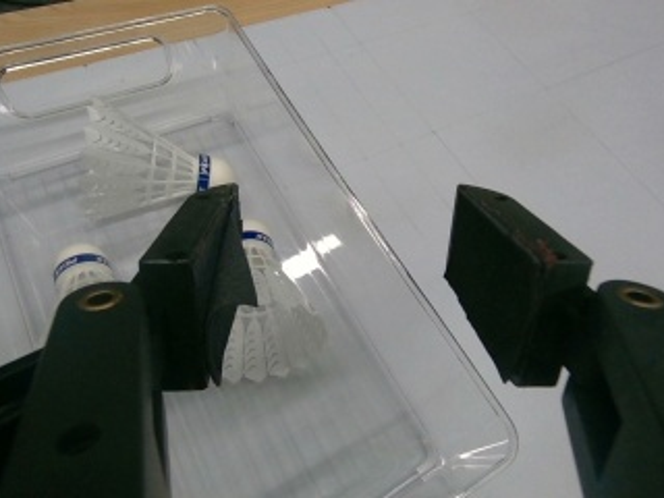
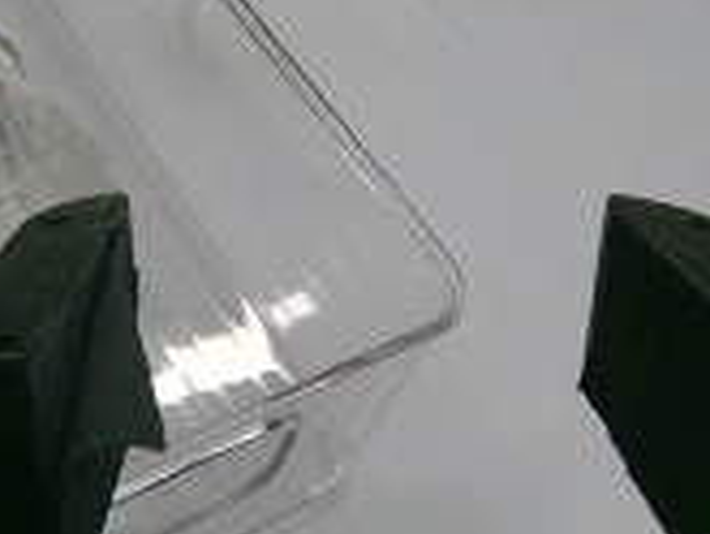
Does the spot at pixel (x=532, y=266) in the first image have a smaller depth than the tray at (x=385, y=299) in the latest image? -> Yes.
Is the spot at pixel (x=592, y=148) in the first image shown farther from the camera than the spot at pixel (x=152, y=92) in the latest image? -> Yes.
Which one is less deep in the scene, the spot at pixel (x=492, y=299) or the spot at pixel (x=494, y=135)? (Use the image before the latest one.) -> The spot at pixel (x=492, y=299).
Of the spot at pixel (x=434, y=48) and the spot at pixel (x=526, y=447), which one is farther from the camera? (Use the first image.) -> The spot at pixel (x=434, y=48).
